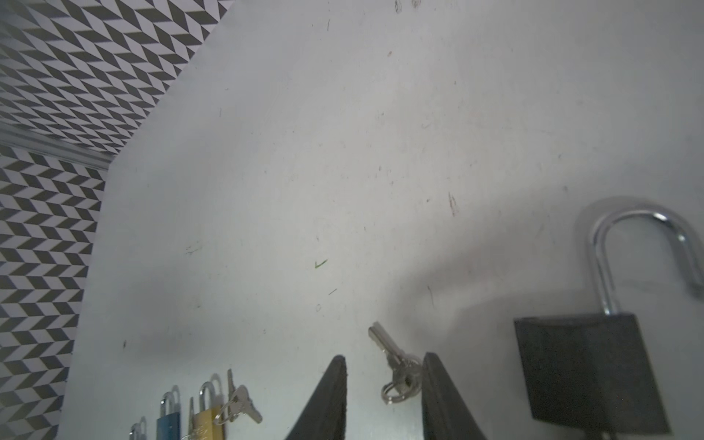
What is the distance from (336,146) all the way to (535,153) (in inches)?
4.40

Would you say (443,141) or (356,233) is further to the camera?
(356,233)

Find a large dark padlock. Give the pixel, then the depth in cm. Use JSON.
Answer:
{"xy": [587, 365], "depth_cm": 7.3}

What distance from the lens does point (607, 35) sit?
0.292 ft

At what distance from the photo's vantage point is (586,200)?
85 mm

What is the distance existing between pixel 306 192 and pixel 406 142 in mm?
78

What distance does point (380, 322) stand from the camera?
0.400ft

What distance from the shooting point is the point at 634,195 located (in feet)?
0.26

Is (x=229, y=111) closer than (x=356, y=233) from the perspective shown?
No

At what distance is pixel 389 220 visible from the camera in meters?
0.13

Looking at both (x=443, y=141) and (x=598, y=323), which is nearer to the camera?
(x=598, y=323)

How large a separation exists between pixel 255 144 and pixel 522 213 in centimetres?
22.1

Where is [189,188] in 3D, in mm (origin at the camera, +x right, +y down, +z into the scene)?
(-232, -52, 296)

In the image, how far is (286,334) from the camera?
0.521ft

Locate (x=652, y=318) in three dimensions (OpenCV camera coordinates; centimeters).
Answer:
(8.0, 2.3, 7.2)

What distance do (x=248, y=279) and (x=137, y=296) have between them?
27.7 cm

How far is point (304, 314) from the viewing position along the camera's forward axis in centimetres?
15.2

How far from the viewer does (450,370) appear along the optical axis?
0.10m

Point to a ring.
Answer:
(400,399)
